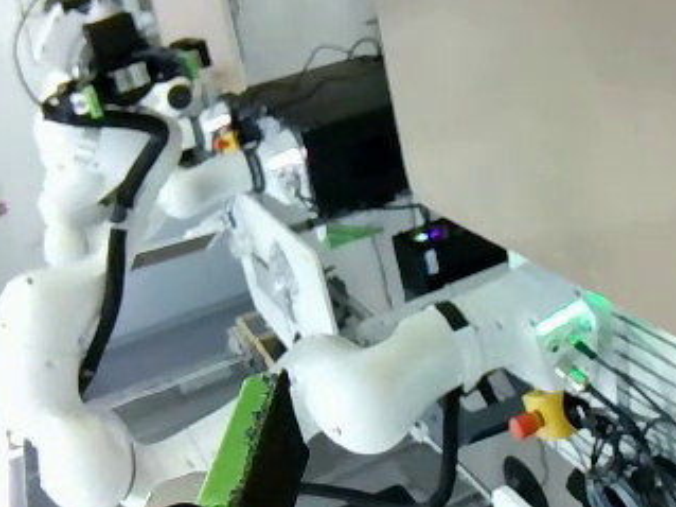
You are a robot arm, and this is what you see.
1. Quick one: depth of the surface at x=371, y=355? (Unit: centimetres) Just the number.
92.1
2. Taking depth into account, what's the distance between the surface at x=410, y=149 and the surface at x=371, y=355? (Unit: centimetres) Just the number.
29.5
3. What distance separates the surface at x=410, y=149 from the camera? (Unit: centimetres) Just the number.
104.0
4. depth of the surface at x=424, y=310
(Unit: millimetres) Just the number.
976
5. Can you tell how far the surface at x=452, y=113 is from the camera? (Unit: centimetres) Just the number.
88.3
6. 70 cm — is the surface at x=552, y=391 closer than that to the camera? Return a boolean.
False
